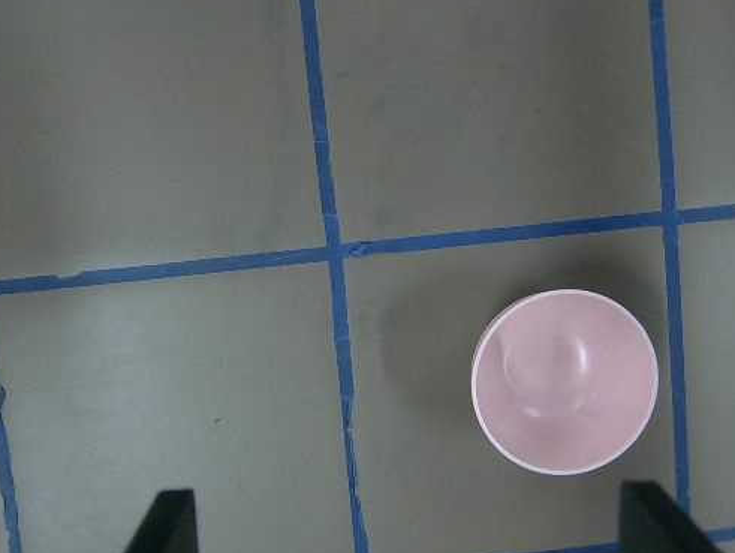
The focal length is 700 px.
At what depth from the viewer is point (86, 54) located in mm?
453

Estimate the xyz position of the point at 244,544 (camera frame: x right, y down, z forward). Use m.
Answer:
(-0.087, 0.190, 0.499)

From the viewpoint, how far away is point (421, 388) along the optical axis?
49.5 centimetres

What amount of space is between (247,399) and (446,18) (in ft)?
0.965

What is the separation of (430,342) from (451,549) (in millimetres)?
152

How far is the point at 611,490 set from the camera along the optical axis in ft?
1.688

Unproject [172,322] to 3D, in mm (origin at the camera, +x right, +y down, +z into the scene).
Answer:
(-134, 32, 477)

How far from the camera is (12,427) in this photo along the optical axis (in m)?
0.479

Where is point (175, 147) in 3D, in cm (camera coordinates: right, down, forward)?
(-12.9, -8.7, 46.4)

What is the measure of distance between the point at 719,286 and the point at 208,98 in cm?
38.0

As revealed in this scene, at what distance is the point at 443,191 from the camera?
1.571ft

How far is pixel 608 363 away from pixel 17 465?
0.415 metres

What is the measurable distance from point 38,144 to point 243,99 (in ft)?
0.461

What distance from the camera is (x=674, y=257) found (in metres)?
0.495

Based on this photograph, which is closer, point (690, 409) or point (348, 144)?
point (348, 144)

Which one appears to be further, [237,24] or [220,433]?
[220,433]

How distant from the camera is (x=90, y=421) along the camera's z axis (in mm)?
481

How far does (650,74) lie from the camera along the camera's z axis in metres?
0.478

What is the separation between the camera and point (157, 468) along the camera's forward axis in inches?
19.21
